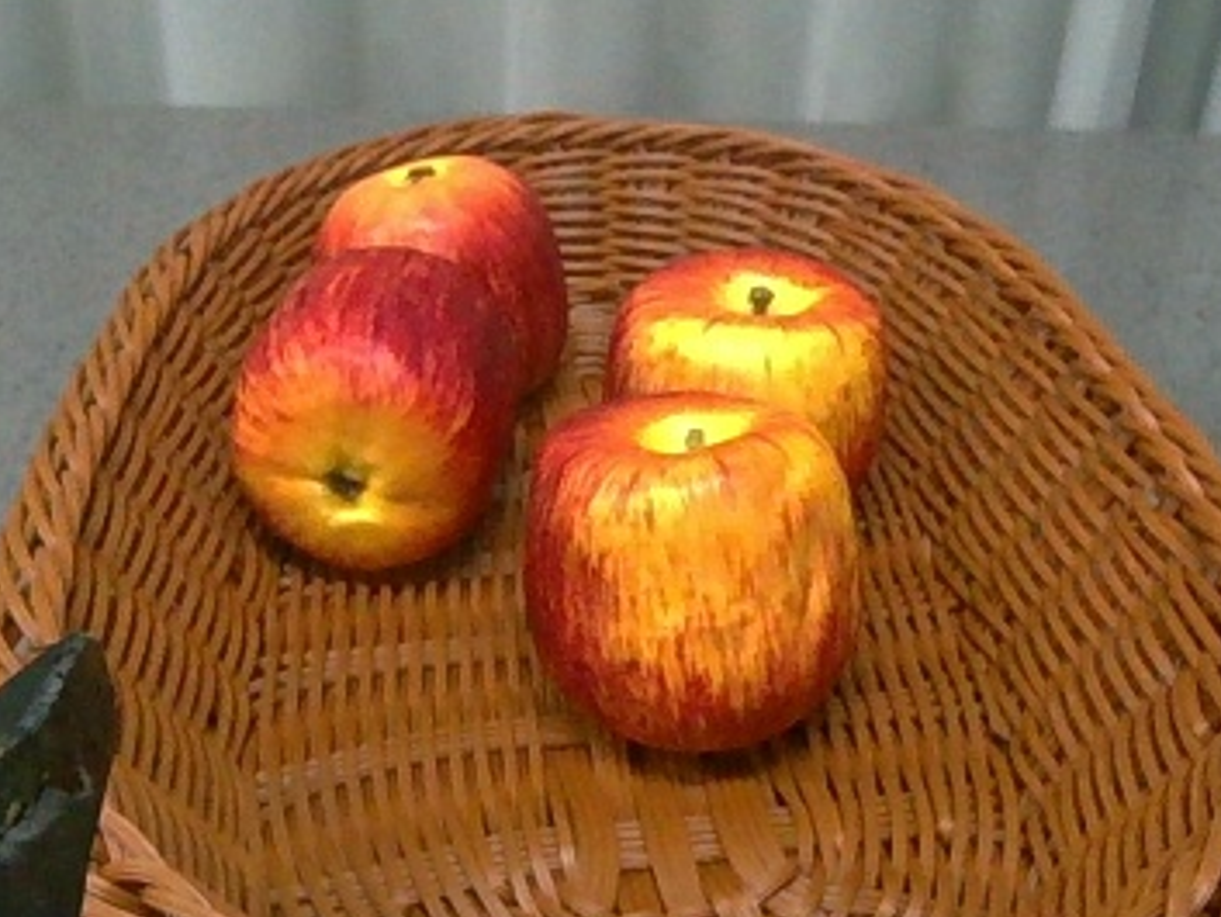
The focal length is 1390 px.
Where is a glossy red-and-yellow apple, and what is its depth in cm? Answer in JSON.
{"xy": [465, 209], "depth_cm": 36.4}
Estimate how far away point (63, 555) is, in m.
0.254
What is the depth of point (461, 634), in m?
0.318
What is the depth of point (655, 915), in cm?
25.1
